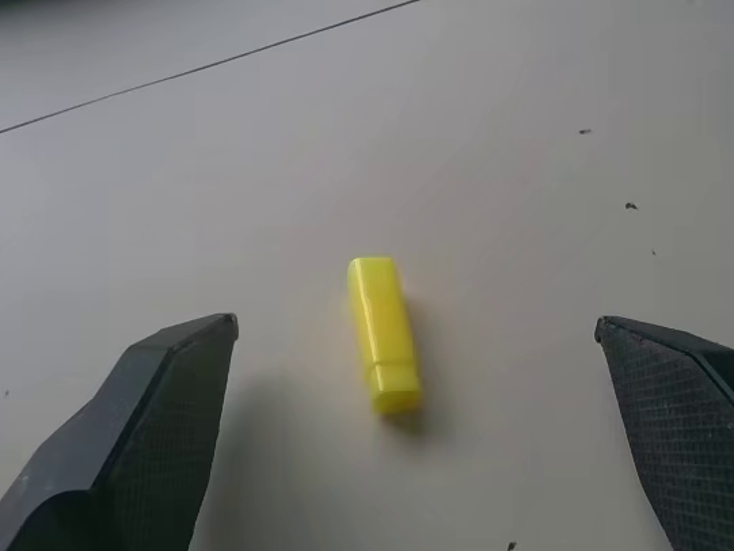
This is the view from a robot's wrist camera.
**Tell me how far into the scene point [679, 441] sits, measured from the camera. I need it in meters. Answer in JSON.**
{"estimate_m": 0.074}

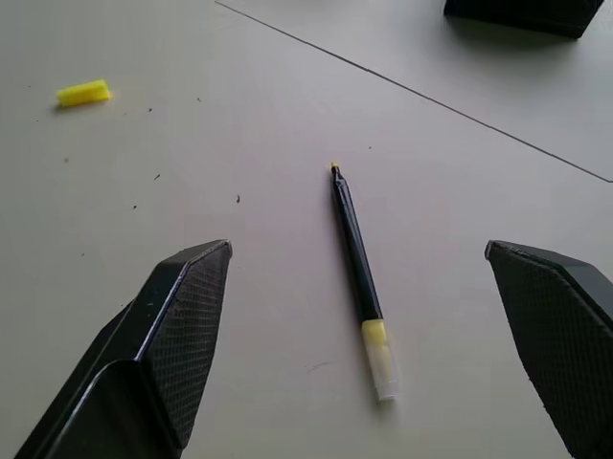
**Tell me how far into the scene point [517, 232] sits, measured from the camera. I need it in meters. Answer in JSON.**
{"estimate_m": 0.206}

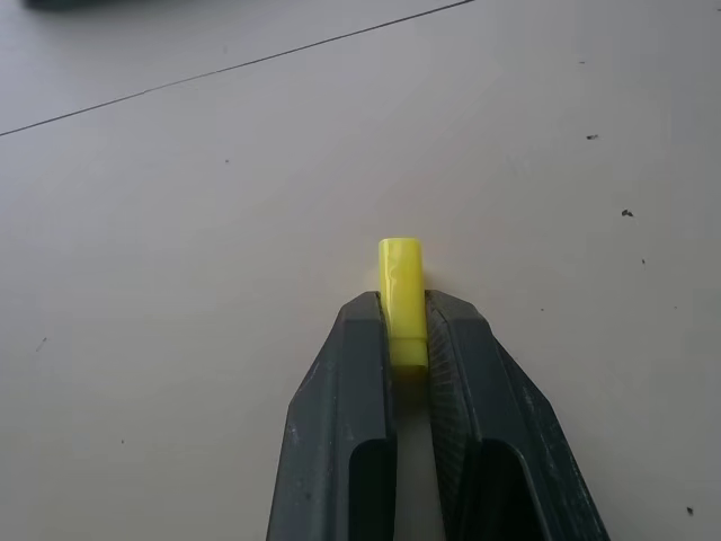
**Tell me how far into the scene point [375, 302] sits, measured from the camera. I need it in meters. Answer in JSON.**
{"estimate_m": 0.092}

